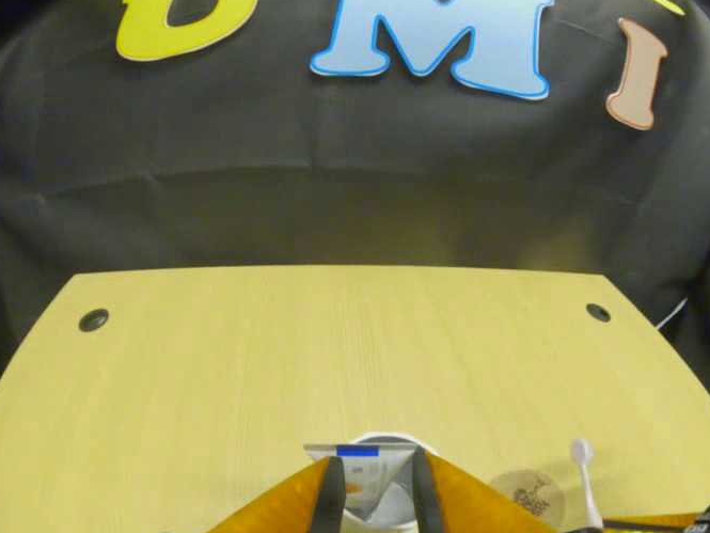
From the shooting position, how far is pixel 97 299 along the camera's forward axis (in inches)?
18.06

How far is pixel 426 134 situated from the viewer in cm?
51.3

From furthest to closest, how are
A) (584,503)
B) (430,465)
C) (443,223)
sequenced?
(443,223)
(584,503)
(430,465)

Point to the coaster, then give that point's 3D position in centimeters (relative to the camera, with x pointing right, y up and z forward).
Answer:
[527, 492], at (16.9, -24.5, 23.1)

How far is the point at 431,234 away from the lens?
600mm

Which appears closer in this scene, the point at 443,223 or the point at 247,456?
the point at 247,456

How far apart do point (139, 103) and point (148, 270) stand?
1.159 feet

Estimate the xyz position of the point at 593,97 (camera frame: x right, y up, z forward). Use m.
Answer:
(0.427, 0.390, 0.452)

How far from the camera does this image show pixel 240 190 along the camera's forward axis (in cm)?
54.9

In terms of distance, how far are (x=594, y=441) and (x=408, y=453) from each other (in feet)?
1.079

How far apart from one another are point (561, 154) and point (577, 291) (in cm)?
31.7

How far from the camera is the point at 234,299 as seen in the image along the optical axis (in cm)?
48.6

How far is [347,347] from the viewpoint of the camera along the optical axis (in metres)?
0.415

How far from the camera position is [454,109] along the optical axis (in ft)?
1.595

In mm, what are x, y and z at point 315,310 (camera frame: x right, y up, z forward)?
(-56, -69, 478)

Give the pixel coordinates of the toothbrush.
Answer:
(584, 482)

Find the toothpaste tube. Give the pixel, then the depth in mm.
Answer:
(367, 485), 129 mm

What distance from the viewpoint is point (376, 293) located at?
0.530 meters

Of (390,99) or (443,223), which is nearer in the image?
(390,99)

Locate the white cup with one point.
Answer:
(380, 532)

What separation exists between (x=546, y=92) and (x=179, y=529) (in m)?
0.819
